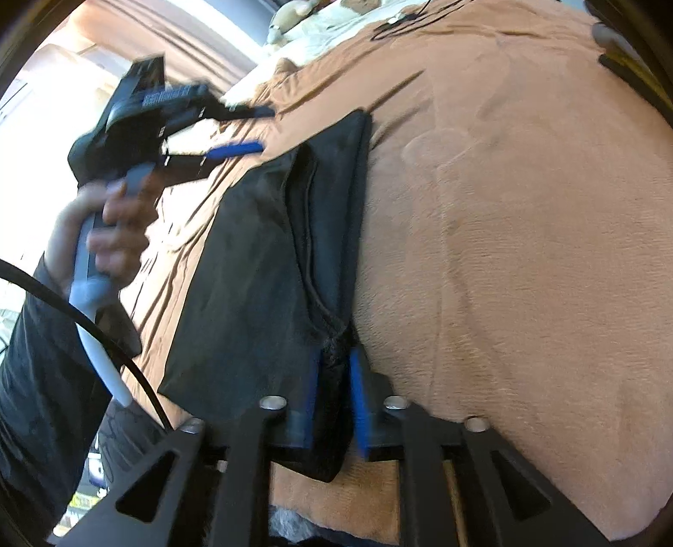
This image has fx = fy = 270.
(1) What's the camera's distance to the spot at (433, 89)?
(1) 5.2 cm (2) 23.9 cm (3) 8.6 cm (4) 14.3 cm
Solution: 2
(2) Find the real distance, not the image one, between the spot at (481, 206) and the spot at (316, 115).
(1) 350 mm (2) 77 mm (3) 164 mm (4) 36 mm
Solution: 1
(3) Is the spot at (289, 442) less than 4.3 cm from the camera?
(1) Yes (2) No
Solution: 2
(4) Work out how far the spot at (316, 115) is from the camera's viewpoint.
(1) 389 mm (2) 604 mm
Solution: 1
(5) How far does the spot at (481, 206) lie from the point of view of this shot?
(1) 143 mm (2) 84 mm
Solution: 1
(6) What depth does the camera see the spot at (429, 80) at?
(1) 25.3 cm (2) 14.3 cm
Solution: 1
